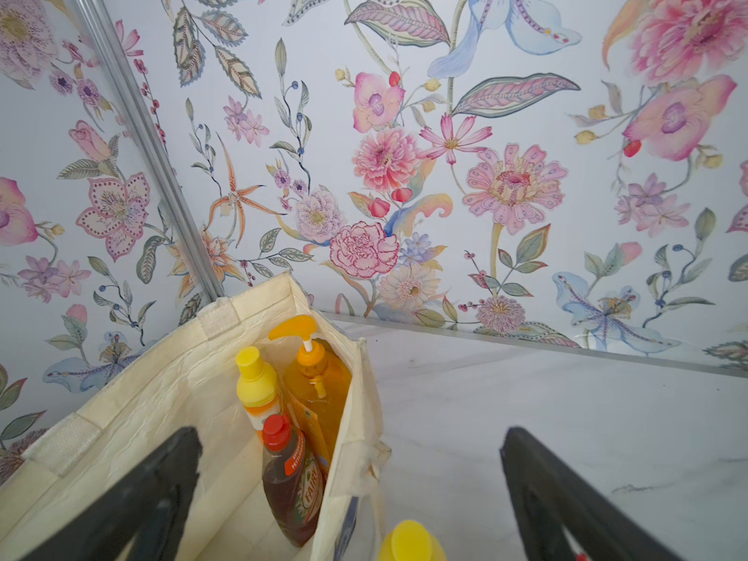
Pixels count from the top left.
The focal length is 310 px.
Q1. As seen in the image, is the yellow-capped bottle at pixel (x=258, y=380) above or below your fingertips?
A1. above

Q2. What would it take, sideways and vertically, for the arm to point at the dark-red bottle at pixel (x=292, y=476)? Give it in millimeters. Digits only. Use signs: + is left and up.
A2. 63, -252

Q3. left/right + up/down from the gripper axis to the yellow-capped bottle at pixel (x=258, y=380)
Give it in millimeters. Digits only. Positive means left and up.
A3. 108, -185

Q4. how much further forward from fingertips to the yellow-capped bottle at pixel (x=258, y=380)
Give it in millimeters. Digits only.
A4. 211

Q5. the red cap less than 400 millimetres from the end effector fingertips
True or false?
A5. true

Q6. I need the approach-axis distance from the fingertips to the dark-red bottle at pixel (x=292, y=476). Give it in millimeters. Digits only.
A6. 148

